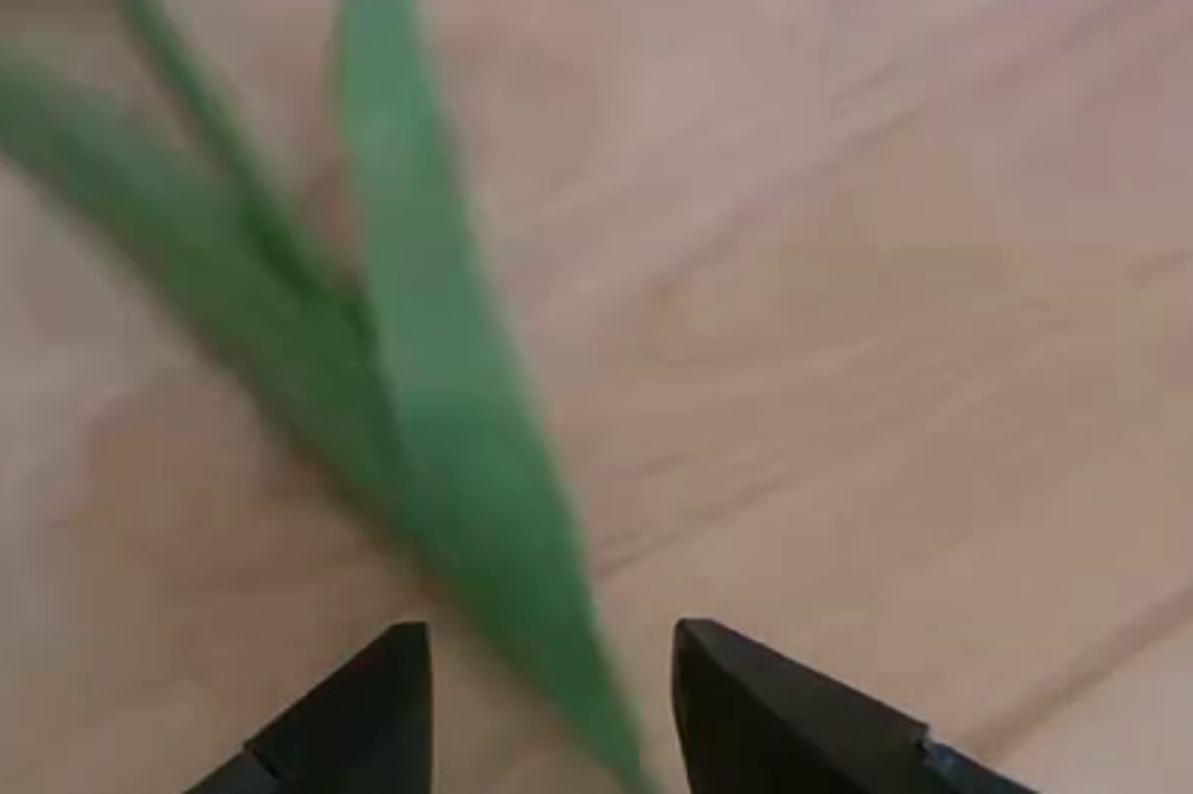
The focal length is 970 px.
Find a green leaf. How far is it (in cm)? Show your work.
Pixel: (504, 557)
Opposite edges: (407, 486), (543, 441)
Span in pixels = sqrt((543 - 407)**2 + (486 - 441)**2) = 143 px
Actual span ~ 1.8 cm
Depth = focal length * actual span / span in pixels = 970 * 1.8 / 143 = 12.2 cm
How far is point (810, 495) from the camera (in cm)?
13.5
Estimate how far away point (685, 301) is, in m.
0.129
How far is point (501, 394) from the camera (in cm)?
11.5
